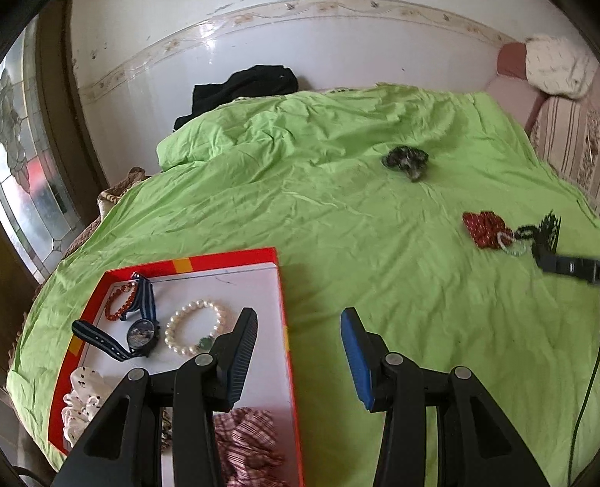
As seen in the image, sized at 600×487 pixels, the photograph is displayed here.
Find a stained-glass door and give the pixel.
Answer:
(21, 164)

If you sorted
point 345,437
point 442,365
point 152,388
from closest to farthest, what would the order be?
point 152,388, point 345,437, point 442,365

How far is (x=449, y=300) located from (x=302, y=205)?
0.274 meters

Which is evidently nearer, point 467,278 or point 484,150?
point 467,278

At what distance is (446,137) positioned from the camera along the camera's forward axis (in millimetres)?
478

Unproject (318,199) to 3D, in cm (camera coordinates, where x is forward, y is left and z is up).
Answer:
(40.5, -3.3, 7.6)

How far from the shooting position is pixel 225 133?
0.546 m

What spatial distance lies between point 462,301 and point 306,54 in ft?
2.822

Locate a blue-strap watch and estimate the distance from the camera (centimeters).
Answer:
(141,334), 19.3 centimeters

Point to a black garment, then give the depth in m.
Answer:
(244,89), 0.588 m

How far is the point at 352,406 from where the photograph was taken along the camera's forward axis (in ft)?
0.486

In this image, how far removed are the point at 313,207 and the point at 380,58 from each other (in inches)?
28.00

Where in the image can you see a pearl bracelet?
[194, 327]

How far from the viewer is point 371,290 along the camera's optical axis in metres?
0.240

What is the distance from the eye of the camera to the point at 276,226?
1.177 ft

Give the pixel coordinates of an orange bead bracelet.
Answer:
(121, 301)

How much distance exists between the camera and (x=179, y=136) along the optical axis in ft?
1.855

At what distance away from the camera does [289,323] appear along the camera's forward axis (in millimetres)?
223

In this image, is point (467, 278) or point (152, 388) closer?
point (152, 388)

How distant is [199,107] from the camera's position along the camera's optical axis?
0.613 meters

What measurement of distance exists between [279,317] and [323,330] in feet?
0.148

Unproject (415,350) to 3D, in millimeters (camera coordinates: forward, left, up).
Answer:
(178, -104, -95)

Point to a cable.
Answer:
(597, 360)
